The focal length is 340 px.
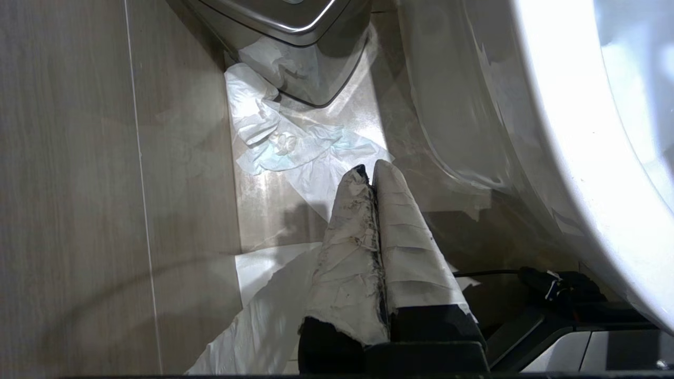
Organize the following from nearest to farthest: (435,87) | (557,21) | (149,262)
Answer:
(557,21), (149,262), (435,87)

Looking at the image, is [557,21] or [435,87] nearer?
[557,21]

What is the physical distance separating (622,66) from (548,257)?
351 mm

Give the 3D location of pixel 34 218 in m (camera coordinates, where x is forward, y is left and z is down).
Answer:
(0.233, 0.208, 0.017)

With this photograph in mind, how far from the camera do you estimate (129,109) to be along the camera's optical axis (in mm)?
352

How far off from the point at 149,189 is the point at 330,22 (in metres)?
0.262

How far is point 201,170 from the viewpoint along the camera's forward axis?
1.692ft

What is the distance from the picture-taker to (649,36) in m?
0.381

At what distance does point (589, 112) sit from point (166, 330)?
43.6 centimetres

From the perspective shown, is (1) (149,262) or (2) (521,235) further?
(2) (521,235)

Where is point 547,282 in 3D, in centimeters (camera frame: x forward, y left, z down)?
(48.4, -29.3, 12.6)

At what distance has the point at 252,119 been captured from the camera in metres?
0.619

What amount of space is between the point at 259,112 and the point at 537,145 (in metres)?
0.488

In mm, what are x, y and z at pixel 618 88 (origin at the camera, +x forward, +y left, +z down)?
(381, -310, -116)

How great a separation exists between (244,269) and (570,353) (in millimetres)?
496

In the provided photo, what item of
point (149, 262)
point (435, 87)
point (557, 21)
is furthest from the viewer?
point (435, 87)

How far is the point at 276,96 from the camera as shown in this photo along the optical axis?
622 mm

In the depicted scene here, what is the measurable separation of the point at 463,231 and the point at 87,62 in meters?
0.587

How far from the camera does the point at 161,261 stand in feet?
1.264

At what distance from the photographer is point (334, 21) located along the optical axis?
0.352 metres

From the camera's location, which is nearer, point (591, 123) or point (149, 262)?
point (591, 123)

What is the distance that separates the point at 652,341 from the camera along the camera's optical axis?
0.379 meters

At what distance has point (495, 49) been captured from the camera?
0.240 meters
